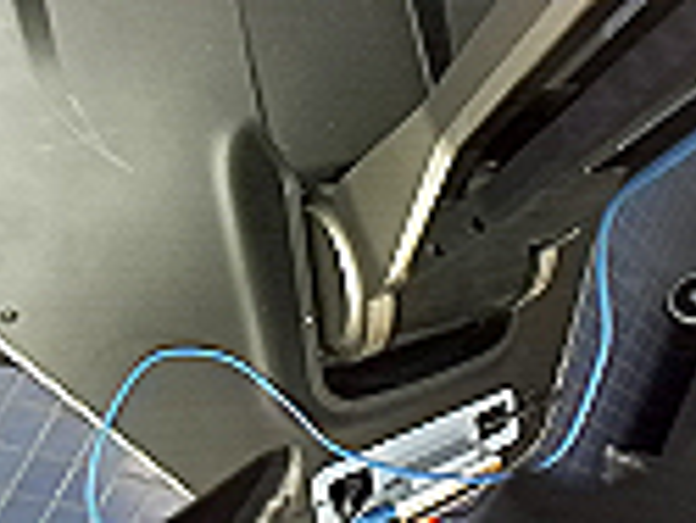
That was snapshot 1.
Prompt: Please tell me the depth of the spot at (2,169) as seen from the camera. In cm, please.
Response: Approximately 29.8 centimeters.

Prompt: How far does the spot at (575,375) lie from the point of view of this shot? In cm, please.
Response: Approximately 99.7 centimeters.

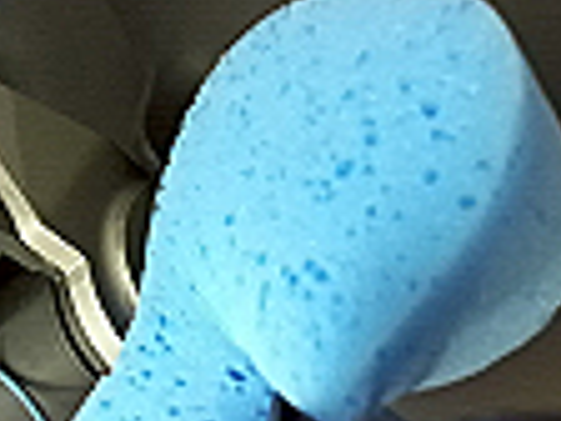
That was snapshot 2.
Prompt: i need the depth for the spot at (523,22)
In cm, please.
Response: Approximately 17.7 centimeters.

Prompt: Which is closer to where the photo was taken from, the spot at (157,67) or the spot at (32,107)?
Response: The spot at (32,107).

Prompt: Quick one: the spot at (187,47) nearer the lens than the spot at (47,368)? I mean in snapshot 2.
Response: No.

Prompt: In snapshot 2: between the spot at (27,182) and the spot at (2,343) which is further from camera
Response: The spot at (2,343).

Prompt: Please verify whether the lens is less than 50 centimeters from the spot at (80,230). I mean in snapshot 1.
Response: Yes.

